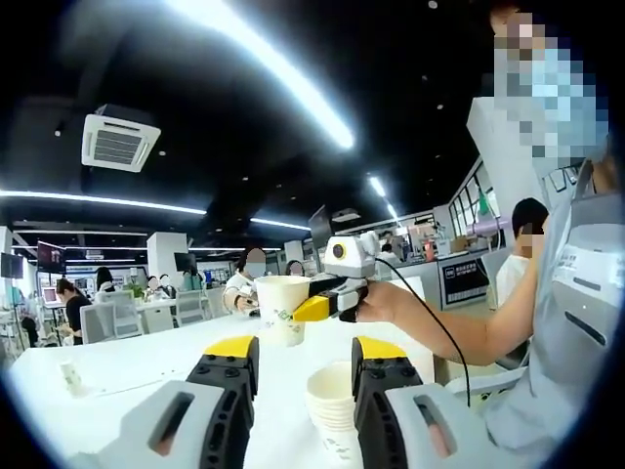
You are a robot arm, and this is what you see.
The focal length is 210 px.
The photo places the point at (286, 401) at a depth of 0.29 metres.
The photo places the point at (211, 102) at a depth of 1.70 metres.
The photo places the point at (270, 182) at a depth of 3.88 metres.
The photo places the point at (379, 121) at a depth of 2.52 metres.
